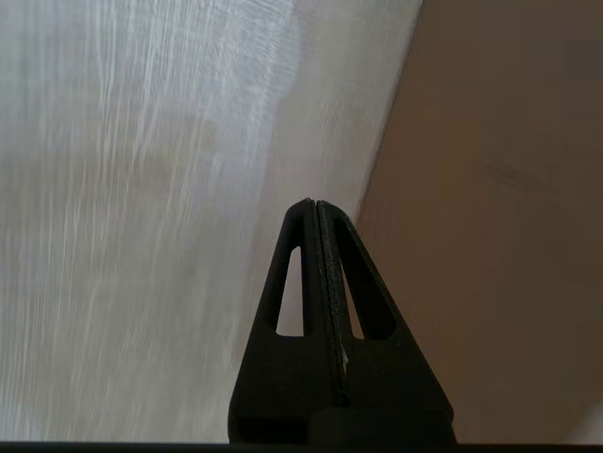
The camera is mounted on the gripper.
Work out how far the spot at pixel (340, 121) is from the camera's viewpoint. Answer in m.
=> 0.188 m
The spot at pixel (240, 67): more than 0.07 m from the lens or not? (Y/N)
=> Y
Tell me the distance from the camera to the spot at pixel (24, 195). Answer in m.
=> 0.136 m
